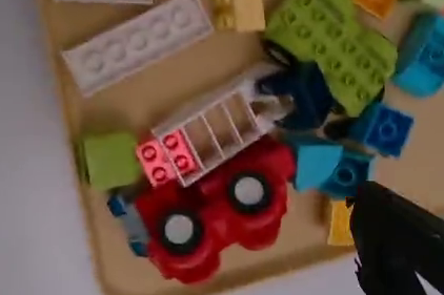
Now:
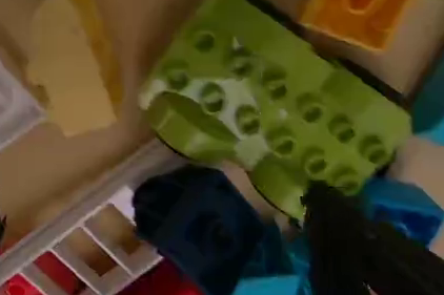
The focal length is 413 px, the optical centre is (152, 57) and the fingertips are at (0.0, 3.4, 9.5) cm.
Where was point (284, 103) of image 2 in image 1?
[338, 41]
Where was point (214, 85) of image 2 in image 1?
[306, 25]
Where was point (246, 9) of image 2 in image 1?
out of view
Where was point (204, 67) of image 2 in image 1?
[302, 14]
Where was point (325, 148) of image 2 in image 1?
[355, 71]
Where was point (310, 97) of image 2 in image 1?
[350, 40]
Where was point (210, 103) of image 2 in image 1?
[304, 33]
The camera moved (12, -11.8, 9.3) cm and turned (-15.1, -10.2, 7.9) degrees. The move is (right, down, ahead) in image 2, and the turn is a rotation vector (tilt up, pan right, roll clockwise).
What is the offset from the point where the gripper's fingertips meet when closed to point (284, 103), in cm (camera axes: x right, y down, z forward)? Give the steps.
In image 1: (338, 41)
Lens distortion: small
With the camera's turn undone = (338, 41) rotated by (15.1, 10.2, -7.9) degrees = (437, -116)
Parallax in y = -116 − 103 = -219 px
Pixels from centre = -116 − 57 = -173 px
Depth = (focal length × move down − pixels from centre × move ahead) ÷ parallax = (413 × (-11.8) − (-173) × 9.3) ÷ (-219) = (-4873.4 − (-1608.9)) ÷ (-219) = -3264.5 ÷ (-219) = 14.9 cm
Right of the camera = (x − centre x) × depth ÷ focal length = (284 − 152) × 14.9 ÷ 413 = 4.8 cm
Down from the camera = (y − centre y) × depth ÷ focal length = (103 − 57) × 14.9 ÷ 413 = 1.7 cm
Offset = (right, down, depth) − fingertips = (4.8, 1.7, 14.9) − (0.0, 3.4, 9.5) = (4.8, -1.7, 5.4) cm
If I closed now, would that point be between the fingertips? no
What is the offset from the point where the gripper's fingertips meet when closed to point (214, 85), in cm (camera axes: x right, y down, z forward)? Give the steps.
In image 1: (306, 25)
Lens distortion: small
With the camera's turn undone = (306, 25) rotated by (15.1, 10.2, -7.9) degrees = (396, -129)
Parallax in y = -129 − 85 = -214 px
Pixels from centre = -129 − 57 = -186 px
Depth = (focal length × move down − pixels from centre × move ahead) ÷ parallax = (413 × (-11.8) − (-186) × 9.3) ÷ (-214) = (-4873.4 − (-1729.8)) ÷ (-214) = -3143.6 ÷ (-214) = 14.7 cm
Right of the camera = (x − centre x) × depth ÷ focal length = (214 − 152) × 14.7 ÷ 413 = 2.2 cm
Down from the camera = (y − centre y) × depth ÷ focal length = (85 − 57) × 14.7 ÷ 413 = 1.0 cm
Offset = (right, down, depth) − fingertips = (2.2, 1.0, 14.7) − (0.0, 3.4, 9.5) = (2.2, -2.4, 5.2) cm
If I closed now, would that point be between the fingertips? no
